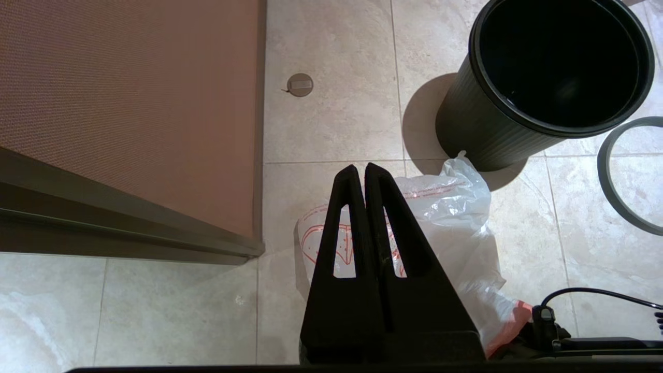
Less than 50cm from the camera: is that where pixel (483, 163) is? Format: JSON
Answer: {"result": false}
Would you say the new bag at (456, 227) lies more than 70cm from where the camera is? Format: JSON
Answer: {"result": false}
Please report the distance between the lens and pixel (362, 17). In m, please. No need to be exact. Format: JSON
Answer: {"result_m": 0.80}
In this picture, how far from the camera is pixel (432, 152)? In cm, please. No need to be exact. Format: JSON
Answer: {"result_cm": 71}
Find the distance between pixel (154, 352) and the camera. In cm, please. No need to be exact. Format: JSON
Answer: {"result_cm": 60}
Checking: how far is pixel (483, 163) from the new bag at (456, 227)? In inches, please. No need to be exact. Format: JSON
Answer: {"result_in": 6}
